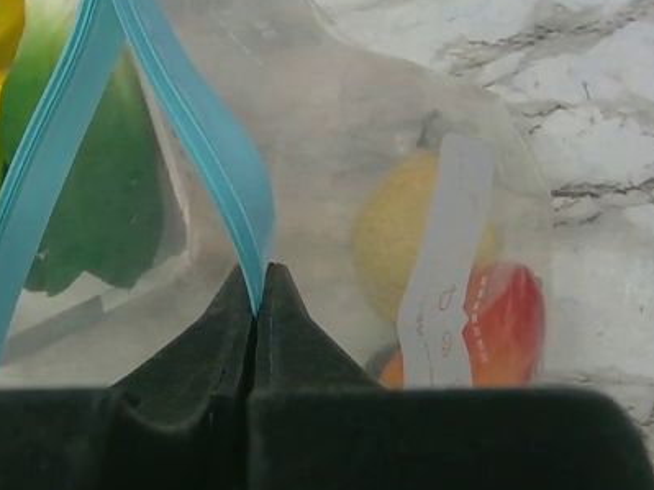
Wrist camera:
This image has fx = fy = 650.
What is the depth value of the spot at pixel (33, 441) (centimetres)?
Roughly 3.2 cm.
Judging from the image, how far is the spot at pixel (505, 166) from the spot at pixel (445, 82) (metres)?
Around 0.063 m, point to point.
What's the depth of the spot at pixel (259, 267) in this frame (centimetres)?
I'd estimate 13.4 cm.
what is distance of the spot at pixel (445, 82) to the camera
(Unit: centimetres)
Close to 37.9 cm.
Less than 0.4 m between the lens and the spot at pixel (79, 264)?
yep
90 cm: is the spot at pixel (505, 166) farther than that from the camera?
nope
